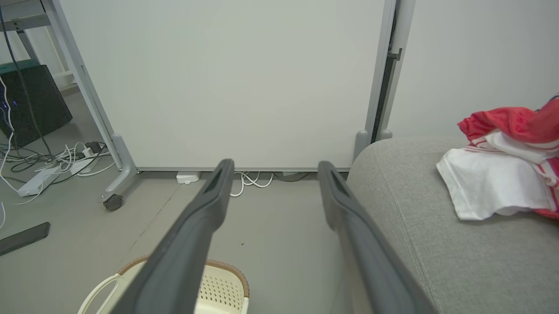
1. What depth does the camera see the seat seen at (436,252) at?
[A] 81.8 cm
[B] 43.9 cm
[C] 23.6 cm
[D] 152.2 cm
C
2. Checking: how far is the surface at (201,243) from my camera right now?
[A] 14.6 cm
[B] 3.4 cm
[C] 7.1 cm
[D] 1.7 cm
C
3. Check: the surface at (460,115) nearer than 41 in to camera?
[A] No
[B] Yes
B
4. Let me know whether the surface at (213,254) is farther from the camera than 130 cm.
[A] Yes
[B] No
B
